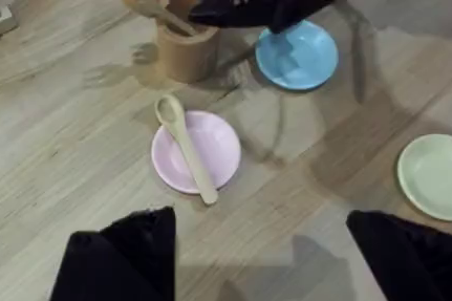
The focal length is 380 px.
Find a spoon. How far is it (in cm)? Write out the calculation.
Location: (187, 149)
Opposite edges: (162, 96), (215, 201)
Span in pixels = √((215 - 162)² + (201 - 96)²) = 118 px
True span ≈ 10.9 cm
Distance from the camera = focal length · true span / span in pixels = 380 · 10.9 / 118 = 35.1 cm
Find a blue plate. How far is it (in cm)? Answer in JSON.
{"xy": [297, 55], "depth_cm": 37.7}
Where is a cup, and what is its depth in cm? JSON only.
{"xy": [185, 52], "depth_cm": 33.2}
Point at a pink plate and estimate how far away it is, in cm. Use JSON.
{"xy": [213, 157], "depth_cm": 34.4}
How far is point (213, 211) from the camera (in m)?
0.334
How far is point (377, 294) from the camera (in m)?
0.311
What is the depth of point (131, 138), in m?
0.356
